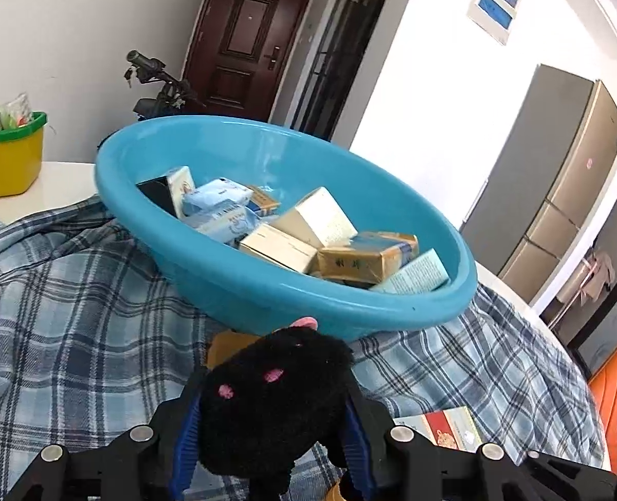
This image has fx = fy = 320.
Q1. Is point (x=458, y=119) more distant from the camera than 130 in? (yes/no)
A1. no

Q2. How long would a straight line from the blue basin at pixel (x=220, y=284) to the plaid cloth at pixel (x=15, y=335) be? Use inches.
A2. 5.4

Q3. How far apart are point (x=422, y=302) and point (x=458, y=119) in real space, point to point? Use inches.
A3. 69.5

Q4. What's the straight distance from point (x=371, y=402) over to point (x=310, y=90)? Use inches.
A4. 128.6

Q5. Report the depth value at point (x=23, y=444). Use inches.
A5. 3.6

